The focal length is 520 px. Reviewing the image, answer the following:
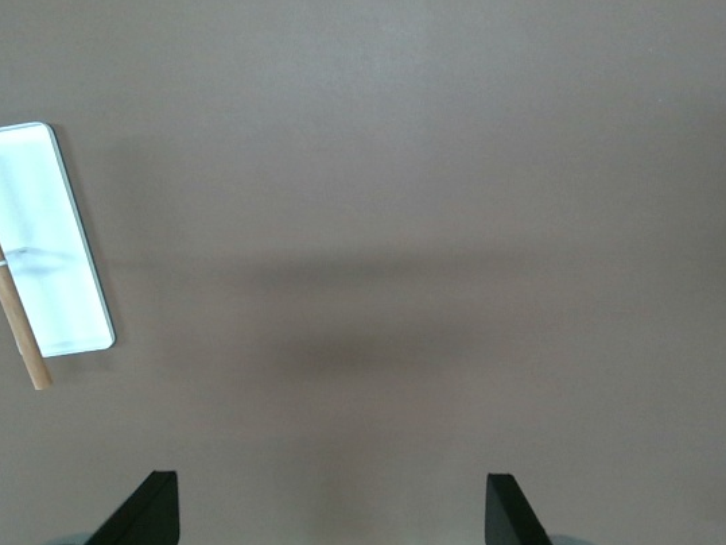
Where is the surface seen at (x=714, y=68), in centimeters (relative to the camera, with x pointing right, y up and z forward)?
(32.9, 19.1, 48.5)

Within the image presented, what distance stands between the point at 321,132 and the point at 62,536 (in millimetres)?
587

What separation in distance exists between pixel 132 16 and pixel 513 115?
1.200ft

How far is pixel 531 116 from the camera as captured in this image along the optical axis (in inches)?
19.69

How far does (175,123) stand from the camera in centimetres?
50.8

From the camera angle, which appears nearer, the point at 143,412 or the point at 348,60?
the point at 348,60

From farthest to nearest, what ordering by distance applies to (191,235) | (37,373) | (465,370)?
(465,370) → (191,235) → (37,373)

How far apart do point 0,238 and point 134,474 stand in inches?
11.95

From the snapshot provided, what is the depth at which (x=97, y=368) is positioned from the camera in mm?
579

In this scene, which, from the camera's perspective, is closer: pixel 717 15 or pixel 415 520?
pixel 717 15

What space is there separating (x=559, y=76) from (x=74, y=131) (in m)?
0.47

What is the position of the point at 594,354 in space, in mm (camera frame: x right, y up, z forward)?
(253, -89, 564)

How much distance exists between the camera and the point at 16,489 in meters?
0.62

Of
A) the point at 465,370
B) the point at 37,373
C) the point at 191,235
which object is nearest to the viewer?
the point at 37,373

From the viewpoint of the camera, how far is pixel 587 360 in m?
0.57

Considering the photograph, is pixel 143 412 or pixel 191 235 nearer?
pixel 191 235

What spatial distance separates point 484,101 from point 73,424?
57.2cm

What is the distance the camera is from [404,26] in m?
0.48

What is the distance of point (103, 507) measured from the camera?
62.9 cm

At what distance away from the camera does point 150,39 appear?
48.8 cm

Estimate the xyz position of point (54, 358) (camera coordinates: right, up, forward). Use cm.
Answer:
(-34.3, -9.5, 57.7)

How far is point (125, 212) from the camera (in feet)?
1.75

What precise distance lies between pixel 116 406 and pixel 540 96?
1.838ft
